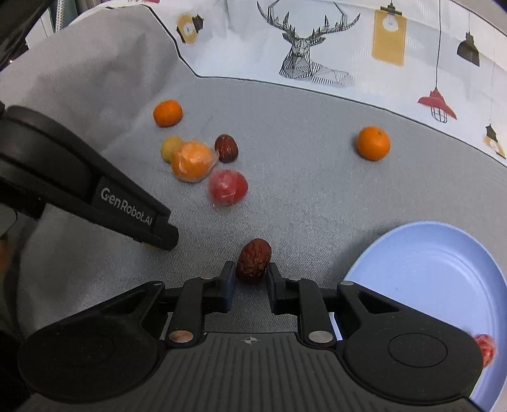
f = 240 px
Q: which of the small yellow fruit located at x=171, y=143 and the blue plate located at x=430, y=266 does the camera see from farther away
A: the small yellow fruit
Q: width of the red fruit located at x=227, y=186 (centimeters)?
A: about 3.3 centimeters
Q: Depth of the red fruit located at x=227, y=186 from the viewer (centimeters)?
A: about 19.2 centimeters
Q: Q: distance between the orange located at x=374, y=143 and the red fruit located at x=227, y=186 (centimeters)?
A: about 15.9 centimeters
